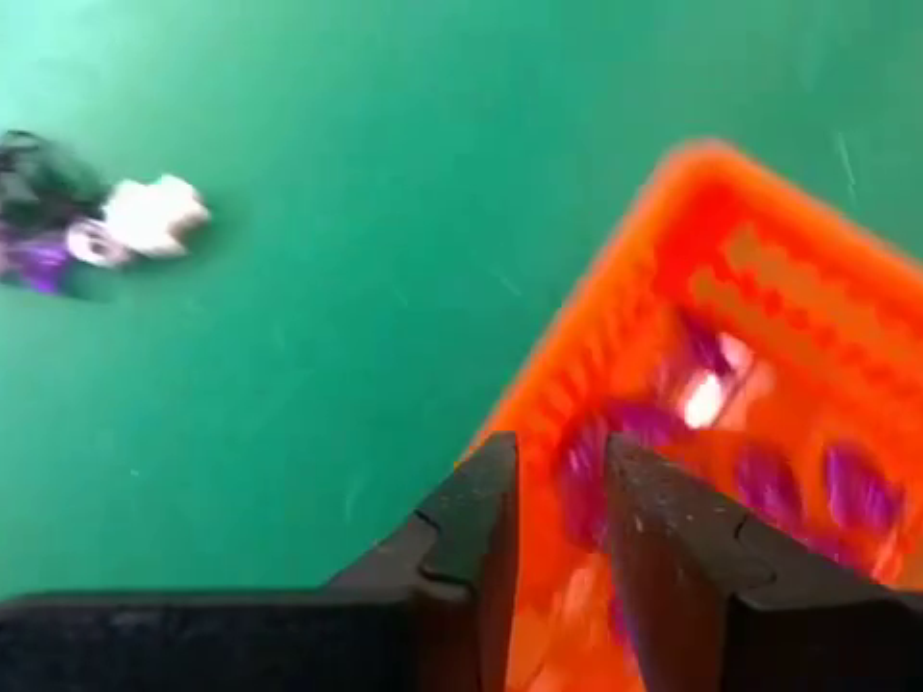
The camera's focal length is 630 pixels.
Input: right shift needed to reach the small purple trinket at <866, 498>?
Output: yes
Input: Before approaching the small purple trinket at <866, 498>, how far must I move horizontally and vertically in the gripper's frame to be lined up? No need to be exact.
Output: right by 82 millimeters, down by 34 millimeters
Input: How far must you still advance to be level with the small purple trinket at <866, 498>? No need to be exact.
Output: 39 millimeters
